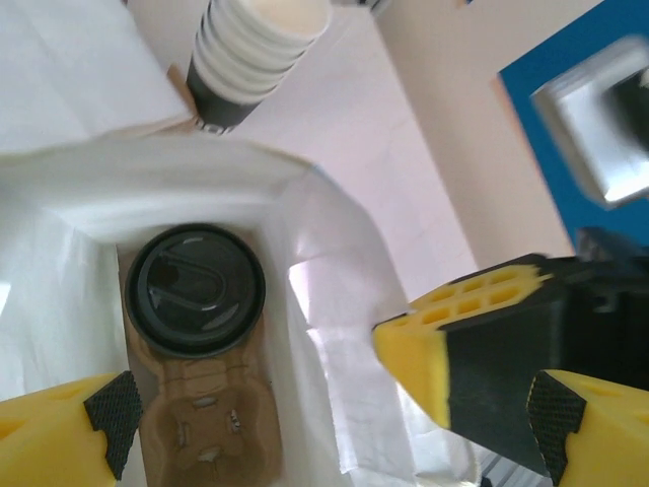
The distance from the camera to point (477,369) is 4.8 inches.
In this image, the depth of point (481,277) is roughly 6.1 inches.
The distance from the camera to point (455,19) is 23.7 inches.
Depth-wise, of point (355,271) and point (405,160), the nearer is point (355,271).
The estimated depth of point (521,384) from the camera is 4.6 inches.
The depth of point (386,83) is 25.1 inches.
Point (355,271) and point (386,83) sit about 21.8 inches from each other.
